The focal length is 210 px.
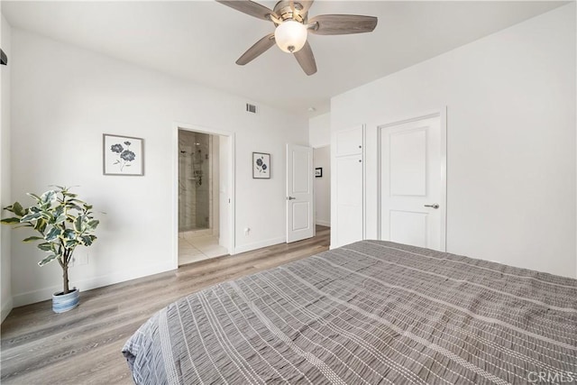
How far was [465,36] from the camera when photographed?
83.7 inches

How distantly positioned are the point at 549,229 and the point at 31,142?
191 inches

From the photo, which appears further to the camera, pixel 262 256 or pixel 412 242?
pixel 262 256

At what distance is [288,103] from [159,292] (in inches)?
133

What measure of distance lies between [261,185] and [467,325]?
337 centimetres

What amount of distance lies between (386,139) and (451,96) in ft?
2.72

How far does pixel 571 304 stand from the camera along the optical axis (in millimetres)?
895

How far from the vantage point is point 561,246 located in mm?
1815

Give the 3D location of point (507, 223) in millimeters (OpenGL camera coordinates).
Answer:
(2105, -295, -2057)

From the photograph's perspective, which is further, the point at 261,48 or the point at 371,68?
the point at 371,68

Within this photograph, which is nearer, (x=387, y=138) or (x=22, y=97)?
(x=22, y=97)

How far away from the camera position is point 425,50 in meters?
2.36

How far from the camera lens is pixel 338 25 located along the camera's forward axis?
1492 mm

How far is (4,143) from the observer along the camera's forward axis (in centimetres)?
187

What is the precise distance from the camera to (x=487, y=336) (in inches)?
28.1

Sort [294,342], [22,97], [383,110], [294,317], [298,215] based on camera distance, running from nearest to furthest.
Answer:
[294,342] < [294,317] < [22,97] < [383,110] < [298,215]

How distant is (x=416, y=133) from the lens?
2.73 metres

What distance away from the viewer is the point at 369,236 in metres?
3.15

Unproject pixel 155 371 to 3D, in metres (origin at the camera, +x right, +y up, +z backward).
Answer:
(-0.42, -0.56, -0.67)

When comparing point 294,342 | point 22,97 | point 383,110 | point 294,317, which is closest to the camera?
point 294,342

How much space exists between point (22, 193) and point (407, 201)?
13.7ft

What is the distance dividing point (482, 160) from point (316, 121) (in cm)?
299

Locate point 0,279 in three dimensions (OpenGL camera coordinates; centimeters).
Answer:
(-247, -74, -183)
